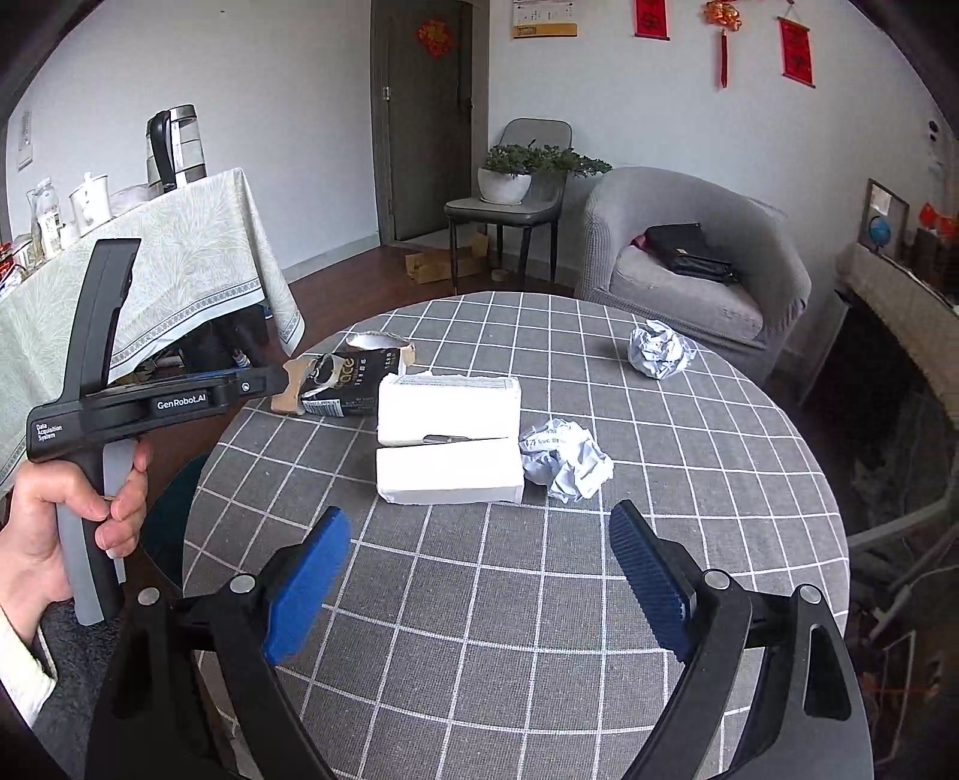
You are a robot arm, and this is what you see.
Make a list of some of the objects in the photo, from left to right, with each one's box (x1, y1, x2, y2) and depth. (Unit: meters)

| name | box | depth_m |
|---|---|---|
| white cardboard box | [376, 434, 524, 505] | 0.181 |
| white cardboard box | [378, 374, 521, 446] | 0.191 |
| brown cardboard box | [405, 233, 489, 284] | 1.717 |
| grey chair | [445, 118, 572, 292] | 1.322 |
| potted green plant | [478, 140, 611, 205] | 1.241 |
| crumpled white paper | [520, 419, 614, 504] | 0.179 |
| grey chair | [575, 167, 811, 383] | 0.818 |
| crumpled white paper | [628, 320, 698, 380] | 0.277 |
| black leather bag | [634, 223, 737, 284] | 1.018 |

